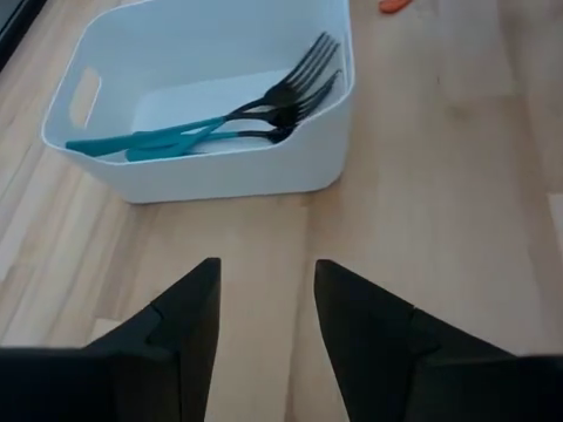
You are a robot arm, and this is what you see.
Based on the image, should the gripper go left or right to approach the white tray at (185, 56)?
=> Left.
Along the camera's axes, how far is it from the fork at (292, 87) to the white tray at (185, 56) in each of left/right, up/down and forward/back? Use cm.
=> 8.6 cm left, 3.2 cm up, 2.0 cm forward.
